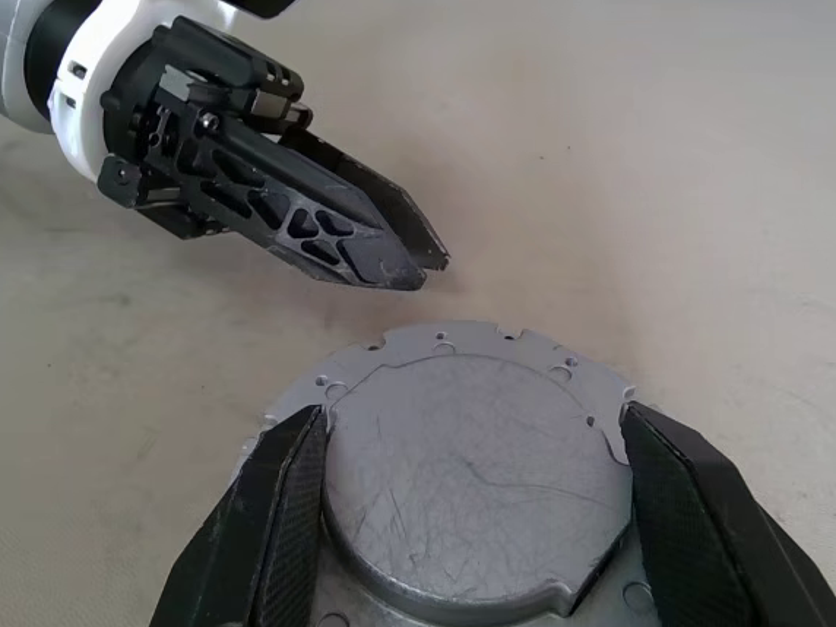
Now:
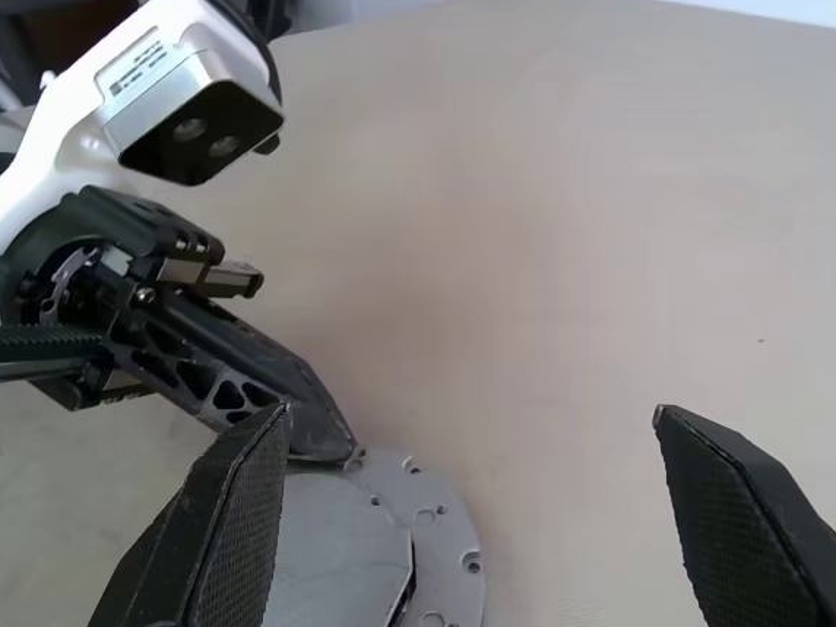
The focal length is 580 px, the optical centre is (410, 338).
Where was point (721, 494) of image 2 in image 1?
on the gripper
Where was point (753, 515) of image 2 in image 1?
on the gripper
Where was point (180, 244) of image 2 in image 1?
moved
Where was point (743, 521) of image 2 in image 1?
on the gripper
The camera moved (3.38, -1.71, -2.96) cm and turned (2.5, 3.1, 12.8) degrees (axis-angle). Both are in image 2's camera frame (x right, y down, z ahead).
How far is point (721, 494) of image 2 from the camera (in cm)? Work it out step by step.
Match in image 1: it moves with the camera, so can't triangulate
Depth by eye ≈ 8.0 cm
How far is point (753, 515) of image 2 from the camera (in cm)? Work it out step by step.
Match in image 1: it moves with the camera, so can't triangulate
Depth by eye ≈ 7.2 cm
